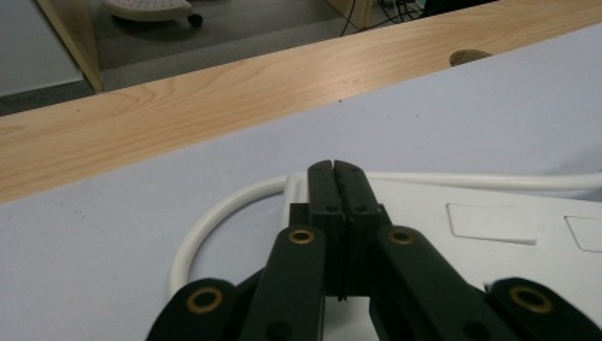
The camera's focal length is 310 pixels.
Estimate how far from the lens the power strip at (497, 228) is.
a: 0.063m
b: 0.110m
b
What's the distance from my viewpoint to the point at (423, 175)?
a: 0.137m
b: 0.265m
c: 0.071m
a
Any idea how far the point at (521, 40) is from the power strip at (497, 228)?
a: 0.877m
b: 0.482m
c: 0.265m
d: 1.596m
c
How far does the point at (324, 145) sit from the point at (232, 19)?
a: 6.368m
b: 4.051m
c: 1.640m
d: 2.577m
c
